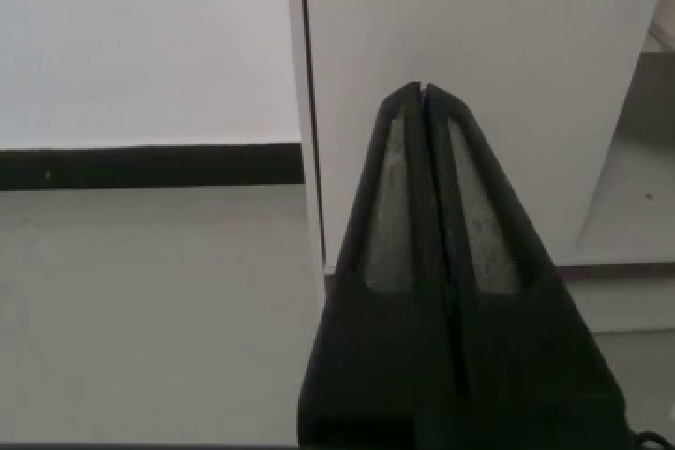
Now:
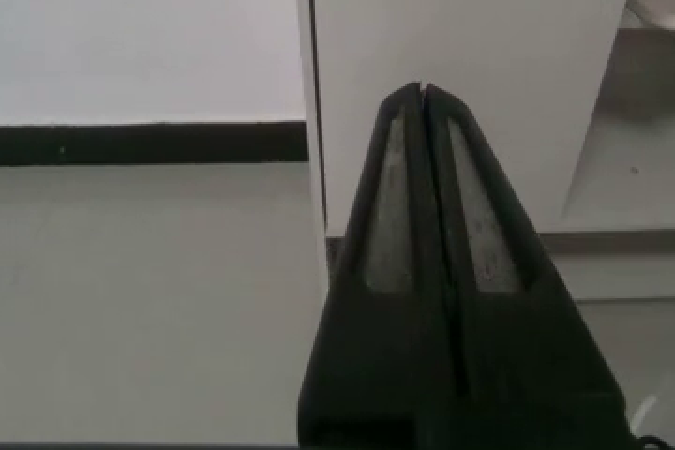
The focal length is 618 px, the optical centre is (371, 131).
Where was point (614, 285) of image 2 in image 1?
[627, 317]
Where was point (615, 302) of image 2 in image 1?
[631, 334]
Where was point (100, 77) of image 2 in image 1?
[85, 100]
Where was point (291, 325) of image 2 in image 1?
[288, 363]
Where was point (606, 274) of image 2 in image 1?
[619, 305]
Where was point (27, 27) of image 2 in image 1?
[7, 49]
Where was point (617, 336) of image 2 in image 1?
[633, 372]
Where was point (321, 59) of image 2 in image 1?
[318, 93]
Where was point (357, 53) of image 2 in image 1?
[356, 86]
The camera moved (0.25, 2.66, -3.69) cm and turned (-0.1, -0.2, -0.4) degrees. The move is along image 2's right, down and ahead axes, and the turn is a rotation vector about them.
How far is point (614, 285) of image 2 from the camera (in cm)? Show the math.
In image 1: (627, 317)
Lens distortion: small
With the camera's turn undone = (627, 317) rotated by (0.1, 0.2, 0.4) degrees = (628, 318)
Disparity in y = 318 - 285 = 33 px
Pixels from centre = 318 - 131 = 187 px
Depth = (focal length * move down - pixels from centre * move ahead) / disparity = (618 * 2.66 - 187 * (-3.69)) / 33 = (1643.88 - (-690.03)) / 33 = 2333.91 / 33 = 70.7 cm
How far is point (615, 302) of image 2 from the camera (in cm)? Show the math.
In image 1: (631, 334)
Lens distortion: small
With the camera's turn undone = (631, 334) rotated by (0.1, 0.2, 0.4) degrees = (632, 335)
Disparity in y = 335 - 302 = 33 px
Pixels from centre = 335 - 131 = 204 px
Depth = (focal length * move down - pixels from centre * move ahead) / disparity = (618 * 2.66 - 204 * (-3.69)) / 33 = (1643.88 - (-752.76)) / 33 = 2396.64 / 33 = 72.6 cm
